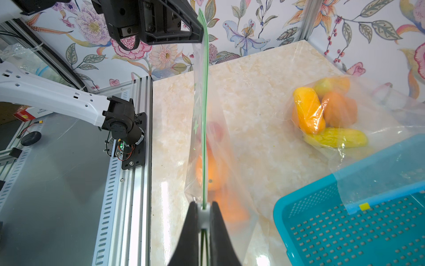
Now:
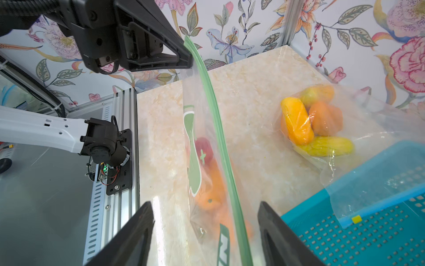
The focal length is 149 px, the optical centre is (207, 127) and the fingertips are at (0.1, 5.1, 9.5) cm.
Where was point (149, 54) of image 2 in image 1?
[166, 29]
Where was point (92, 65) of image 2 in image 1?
[115, 35]
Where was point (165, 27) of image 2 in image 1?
[181, 1]
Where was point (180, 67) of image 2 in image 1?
[192, 41]
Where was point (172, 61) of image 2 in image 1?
[185, 35]
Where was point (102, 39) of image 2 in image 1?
[125, 10]
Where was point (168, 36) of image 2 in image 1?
[182, 9]
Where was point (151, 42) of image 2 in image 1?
[169, 18]
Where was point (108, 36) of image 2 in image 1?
[131, 8]
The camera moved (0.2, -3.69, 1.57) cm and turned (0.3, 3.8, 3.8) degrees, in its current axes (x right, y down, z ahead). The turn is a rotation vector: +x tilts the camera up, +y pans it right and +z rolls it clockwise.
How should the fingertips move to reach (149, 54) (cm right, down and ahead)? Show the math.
In image 1: (166, 29)
Lens distortion: small, but non-square pixels can throw off triangulation
Estimated depth ~ 16.5 cm
Right of the camera ~ -6.4 cm
Down from the camera ~ -7.6 cm
Offset = (right, down, depth) - fingertips = (-6.4, -7.6, 16.5) - (0.1, 5.1, 9.5) = (-6.5, -12.7, 7.0) cm
Would the fingertips close on that exact spot? no
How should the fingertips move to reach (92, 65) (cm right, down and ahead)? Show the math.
In image 1: (115, 35)
Lens distortion: small, but non-square pixels can throw off triangulation
Estimated depth ~ 14.6 cm
Right of the camera ~ -11.3 cm
Down from the camera ~ -5.7 cm
Offset = (right, down, depth) - fingertips = (-11.3, -5.7, 14.6) - (0.1, 5.1, 9.5) = (-11.4, -10.8, 5.1) cm
Would the fingertips close on that exact spot? no
